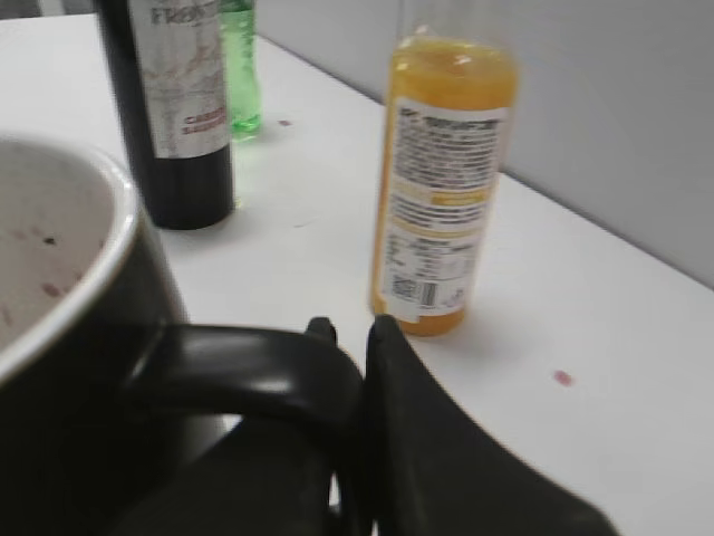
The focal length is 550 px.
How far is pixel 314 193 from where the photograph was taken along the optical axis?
1.202 feet

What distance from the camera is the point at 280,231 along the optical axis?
32.6cm

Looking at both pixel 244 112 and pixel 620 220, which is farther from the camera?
pixel 244 112

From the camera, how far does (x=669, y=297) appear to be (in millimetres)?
304

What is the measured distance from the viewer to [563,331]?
27.4cm

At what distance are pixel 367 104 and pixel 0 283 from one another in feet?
1.372

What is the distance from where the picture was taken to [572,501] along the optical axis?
0.060 m

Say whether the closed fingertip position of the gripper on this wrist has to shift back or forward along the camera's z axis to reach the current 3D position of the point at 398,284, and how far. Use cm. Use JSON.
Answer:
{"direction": "forward", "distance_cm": 12.7}

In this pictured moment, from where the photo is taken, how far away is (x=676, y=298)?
0.304m

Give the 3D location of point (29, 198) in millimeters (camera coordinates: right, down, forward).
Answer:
(-66, -10, 110)

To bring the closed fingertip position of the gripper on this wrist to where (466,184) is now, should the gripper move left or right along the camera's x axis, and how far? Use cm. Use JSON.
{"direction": "right", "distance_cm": 4.4}

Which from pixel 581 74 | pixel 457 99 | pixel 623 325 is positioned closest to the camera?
pixel 457 99

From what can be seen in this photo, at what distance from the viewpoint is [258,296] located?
0.277 m

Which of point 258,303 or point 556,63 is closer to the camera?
point 258,303

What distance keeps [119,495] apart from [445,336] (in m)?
0.202

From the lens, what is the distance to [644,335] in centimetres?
27.6

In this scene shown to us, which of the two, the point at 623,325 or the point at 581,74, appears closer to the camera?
the point at 623,325

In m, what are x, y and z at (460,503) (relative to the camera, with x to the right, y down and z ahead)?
(0.011, 0.028, 0.060)

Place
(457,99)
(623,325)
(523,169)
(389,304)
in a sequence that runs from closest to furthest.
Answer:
1. (457,99)
2. (389,304)
3. (623,325)
4. (523,169)

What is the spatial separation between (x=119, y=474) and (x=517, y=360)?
20.9 centimetres

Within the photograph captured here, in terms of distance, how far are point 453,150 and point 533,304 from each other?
119 millimetres

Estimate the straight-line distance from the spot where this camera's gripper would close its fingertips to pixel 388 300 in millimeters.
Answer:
136

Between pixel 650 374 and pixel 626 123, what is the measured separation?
0.510 feet

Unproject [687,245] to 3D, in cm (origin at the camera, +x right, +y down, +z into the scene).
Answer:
(19.3, -0.2, 32.4)

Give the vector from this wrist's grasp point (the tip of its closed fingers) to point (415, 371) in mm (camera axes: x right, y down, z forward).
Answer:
(11, -4, -27)

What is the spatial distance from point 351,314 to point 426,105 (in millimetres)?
114

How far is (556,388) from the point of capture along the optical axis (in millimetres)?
243
